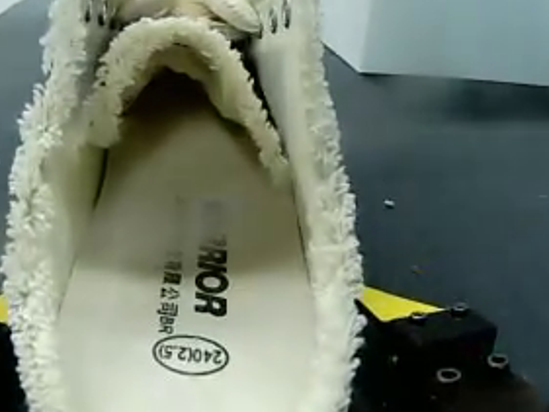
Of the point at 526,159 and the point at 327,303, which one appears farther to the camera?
the point at 526,159

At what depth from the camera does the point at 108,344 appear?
8.0 cm

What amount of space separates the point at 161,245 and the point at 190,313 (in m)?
0.024

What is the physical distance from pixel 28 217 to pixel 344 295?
0.221ft

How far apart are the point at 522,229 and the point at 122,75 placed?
20.0 cm

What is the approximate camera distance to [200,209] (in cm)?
12.1

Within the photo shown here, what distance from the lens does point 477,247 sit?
17.5 cm

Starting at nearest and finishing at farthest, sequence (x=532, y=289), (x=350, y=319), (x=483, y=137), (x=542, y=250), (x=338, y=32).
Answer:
(x=350, y=319), (x=532, y=289), (x=542, y=250), (x=483, y=137), (x=338, y=32)

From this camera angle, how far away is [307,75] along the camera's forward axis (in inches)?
3.96

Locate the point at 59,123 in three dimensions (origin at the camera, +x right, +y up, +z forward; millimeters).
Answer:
(-47, 17, 80)

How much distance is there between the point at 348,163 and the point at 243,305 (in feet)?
0.446

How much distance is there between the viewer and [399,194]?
7.88 inches

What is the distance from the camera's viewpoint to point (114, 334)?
0.273ft

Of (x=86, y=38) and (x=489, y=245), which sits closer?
(x=86, y=38)

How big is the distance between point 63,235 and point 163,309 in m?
0.029

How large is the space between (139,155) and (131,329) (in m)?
0.068

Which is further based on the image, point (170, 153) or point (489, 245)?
point (489, 245)

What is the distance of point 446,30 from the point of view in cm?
32.2

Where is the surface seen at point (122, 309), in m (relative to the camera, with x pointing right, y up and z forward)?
(-0.034, -0.025, 0.090)

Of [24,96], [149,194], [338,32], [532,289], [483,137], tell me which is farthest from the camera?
[338,32]

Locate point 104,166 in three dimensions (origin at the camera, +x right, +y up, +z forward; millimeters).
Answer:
(-56, 12, 128)

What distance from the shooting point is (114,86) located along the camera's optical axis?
0.103 meters

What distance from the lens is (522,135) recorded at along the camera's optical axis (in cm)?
28.2
